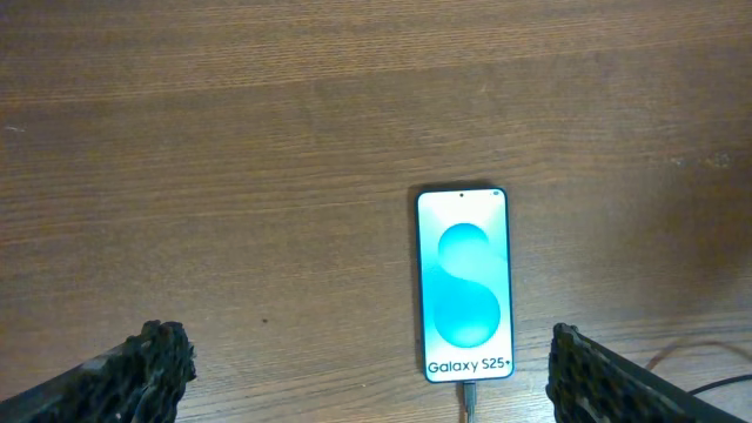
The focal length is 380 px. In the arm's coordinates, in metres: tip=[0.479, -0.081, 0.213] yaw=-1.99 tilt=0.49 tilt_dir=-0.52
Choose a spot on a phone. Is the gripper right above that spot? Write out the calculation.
Phone: at (463, 222)
Going straight down, the gripper lands at: (361, 260)
Gap right in the picture ≈ 0.082 m
Gap up in the picture ≈ 0.032 m
Picture right, in the arm's axes = (cos(yaw), sin(yaw)) = (cos(-1.99), sin(-1.99)) = (-0.407, -0.913)
Picture up, in the arm's axes = (-sin(yaw), cos(yaw)) = (0.913, -0.407)
Move = gap right × picture right + gap up × picture up = 0.082 × (-0.407, -0.913) + 0.032 × (0.913, -0.407) = (-0.004, -0.088) m
Target = tip + move = (0.479, -0.081) + (-0.004, -0.088) = (0.475, -0.169) m
Length of the move = √((-0.004)² + (-0.088)²) = 0.088 m
Lined up (within 0.02 m)? 0.088 ≥ 0.02, so no
